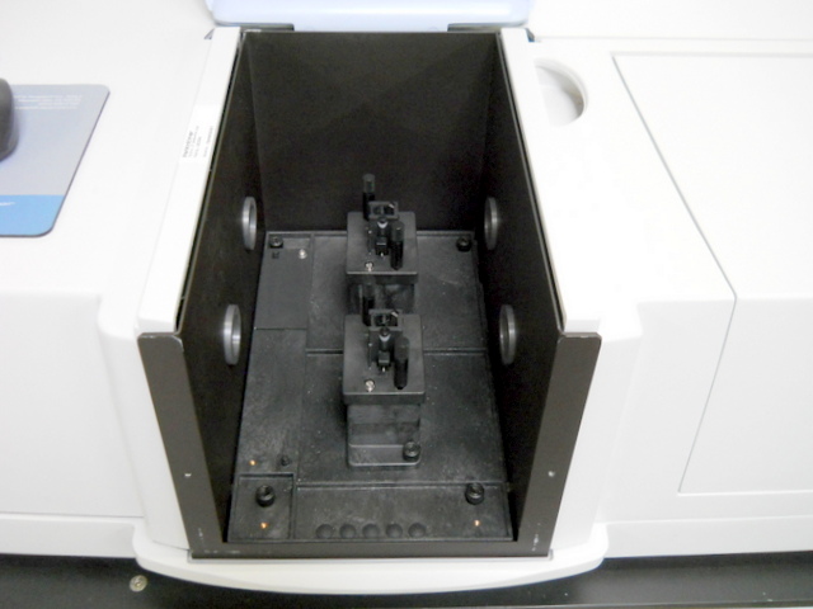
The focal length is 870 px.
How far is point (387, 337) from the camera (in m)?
0.60
